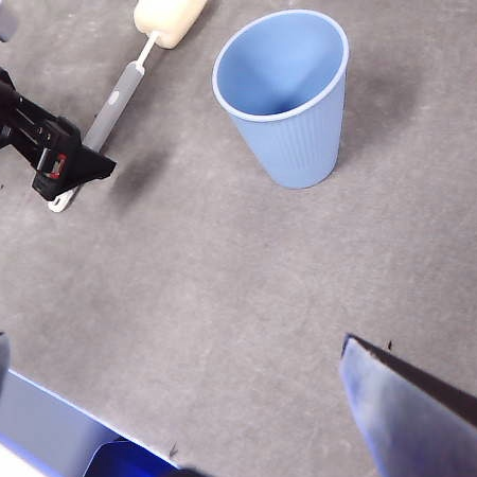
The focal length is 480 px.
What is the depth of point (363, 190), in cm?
35.7
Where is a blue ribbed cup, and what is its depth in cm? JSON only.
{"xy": [279, 76], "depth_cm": 34.7}
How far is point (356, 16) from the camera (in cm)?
41.8
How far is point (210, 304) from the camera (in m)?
0.366
